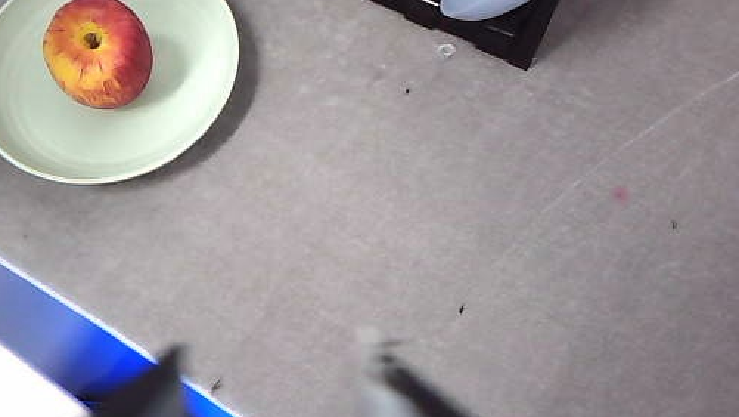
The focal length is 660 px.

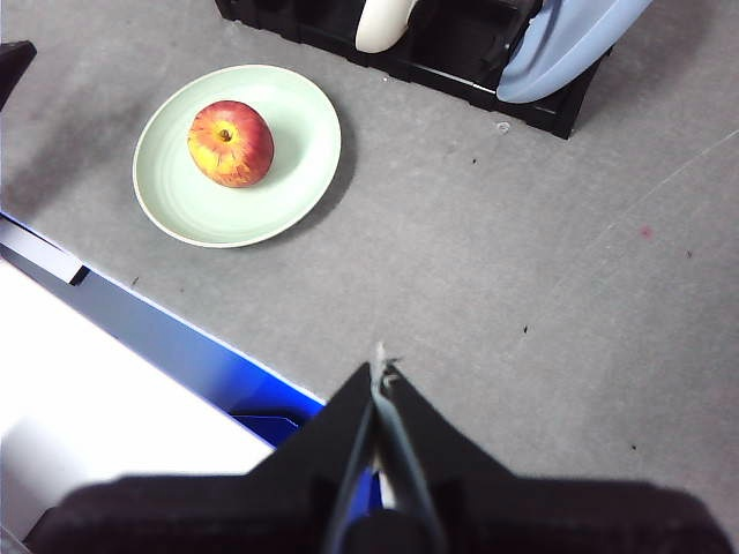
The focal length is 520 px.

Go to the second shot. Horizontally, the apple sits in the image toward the left.
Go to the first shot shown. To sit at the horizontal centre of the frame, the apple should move right.
